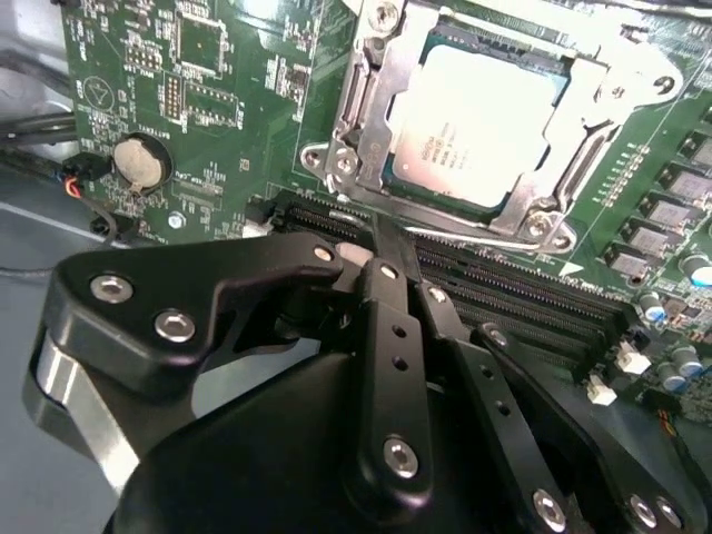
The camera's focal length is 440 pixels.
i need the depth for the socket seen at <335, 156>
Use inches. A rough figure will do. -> 6 inches
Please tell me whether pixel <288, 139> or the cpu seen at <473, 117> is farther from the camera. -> pixel <288, 139>
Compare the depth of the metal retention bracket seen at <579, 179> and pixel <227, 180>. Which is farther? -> pixel <227, 180>
